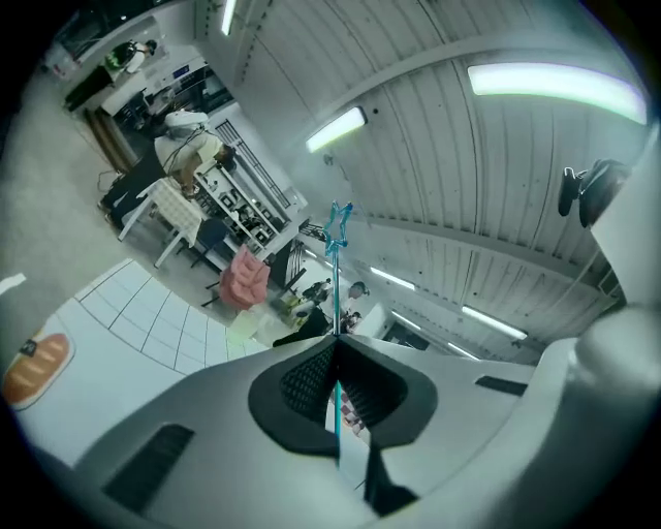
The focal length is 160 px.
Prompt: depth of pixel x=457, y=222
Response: Around 172.9cm.

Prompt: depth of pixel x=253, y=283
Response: Around 222.3cm.

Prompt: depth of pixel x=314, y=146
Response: Around 197.0cm.

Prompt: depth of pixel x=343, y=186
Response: Around 289.6cm.

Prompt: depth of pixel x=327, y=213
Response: Around 414.5cm.

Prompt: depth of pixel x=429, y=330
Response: Around 442.1cm.

